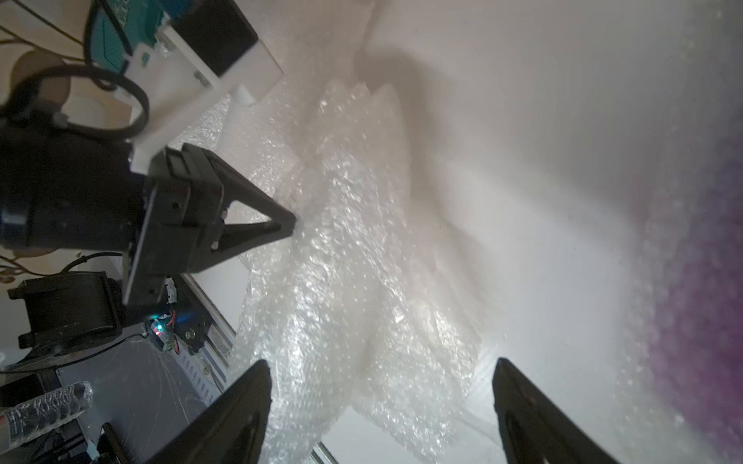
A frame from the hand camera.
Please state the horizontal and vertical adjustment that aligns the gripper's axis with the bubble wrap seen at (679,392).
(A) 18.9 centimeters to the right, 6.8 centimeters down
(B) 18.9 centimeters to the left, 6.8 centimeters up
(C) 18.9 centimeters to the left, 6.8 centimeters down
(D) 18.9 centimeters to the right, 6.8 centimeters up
A
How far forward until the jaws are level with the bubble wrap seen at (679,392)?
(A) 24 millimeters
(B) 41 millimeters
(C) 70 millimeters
B
